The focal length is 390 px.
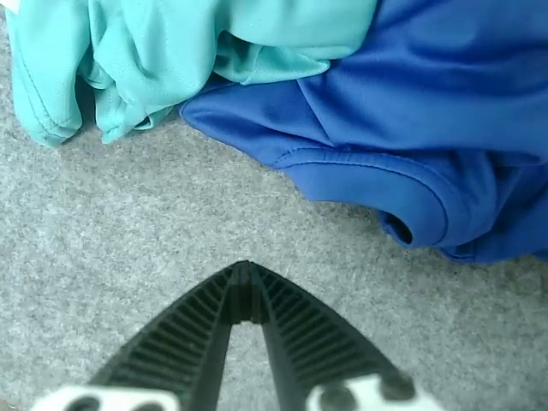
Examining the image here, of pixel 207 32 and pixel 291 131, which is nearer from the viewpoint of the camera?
pixel 207 32

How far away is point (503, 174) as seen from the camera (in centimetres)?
15.5

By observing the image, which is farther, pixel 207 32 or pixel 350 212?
pixel 350 212

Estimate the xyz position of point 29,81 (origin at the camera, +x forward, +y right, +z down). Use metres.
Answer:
(0.185, -0.116, -0.059)

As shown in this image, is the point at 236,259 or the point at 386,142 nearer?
the point at 386,142

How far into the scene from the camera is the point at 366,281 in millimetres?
198

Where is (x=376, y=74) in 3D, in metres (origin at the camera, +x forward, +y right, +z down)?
(0.174, 0.047, -0.059)

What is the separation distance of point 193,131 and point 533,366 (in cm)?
20.8

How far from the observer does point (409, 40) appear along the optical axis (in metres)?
0.165

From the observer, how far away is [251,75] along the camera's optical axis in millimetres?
184

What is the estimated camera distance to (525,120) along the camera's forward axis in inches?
5.45

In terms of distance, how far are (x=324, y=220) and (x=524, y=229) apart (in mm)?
87

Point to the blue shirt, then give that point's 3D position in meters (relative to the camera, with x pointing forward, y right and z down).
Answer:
(428, 128), at (0.156, 0.063, -0.031)

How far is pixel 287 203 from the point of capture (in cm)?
20.3

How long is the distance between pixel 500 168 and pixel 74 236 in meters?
0.222

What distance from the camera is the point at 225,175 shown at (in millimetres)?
209

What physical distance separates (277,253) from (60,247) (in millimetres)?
130

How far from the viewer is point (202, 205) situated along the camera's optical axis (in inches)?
8.36
